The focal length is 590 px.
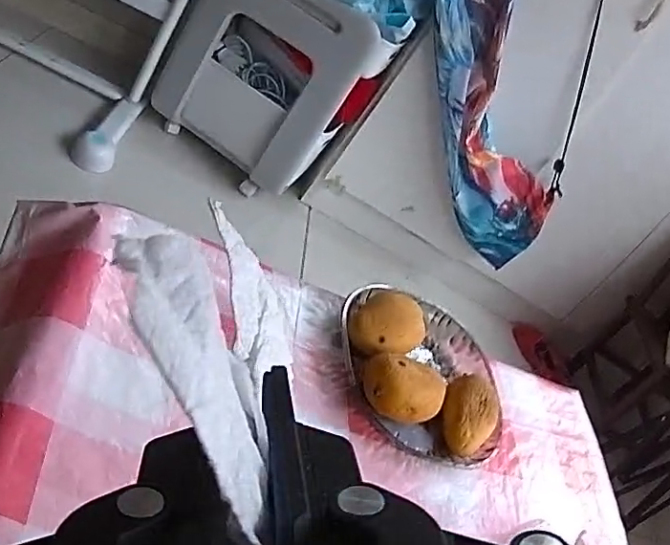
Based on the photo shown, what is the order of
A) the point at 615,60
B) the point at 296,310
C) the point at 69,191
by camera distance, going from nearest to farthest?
the point at 296,310, the point at 69,191, the point at 615,60

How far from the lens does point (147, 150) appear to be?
3.973 feet

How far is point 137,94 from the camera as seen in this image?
1.209 meters

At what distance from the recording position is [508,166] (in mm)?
1244

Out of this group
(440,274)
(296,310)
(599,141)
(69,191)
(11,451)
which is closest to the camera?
(11,451)

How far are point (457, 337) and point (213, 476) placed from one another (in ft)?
1.327

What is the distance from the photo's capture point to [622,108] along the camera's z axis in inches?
47.18

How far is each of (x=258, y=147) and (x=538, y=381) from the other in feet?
2.753

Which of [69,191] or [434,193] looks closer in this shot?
[69,191]

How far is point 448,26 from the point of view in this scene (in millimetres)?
1058

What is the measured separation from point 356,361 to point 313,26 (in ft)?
2.729

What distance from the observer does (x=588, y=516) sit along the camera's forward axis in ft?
1.468

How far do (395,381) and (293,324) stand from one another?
8.0cm

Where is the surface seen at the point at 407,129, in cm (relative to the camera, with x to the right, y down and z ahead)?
(16.2, -30.5, 124.7)

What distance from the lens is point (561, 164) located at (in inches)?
50.05

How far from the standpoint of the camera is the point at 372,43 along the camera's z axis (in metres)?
1.038

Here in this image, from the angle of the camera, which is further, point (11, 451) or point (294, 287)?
point (294, 287)

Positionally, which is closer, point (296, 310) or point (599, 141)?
point (296, 310)

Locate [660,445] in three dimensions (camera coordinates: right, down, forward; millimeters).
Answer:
(870, 453, 1332)

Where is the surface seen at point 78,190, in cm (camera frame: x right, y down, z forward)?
(-46.9, -14.9, 100.5)

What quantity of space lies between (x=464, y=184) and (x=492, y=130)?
132mm

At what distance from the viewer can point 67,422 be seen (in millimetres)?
252

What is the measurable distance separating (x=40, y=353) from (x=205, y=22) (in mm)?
1009
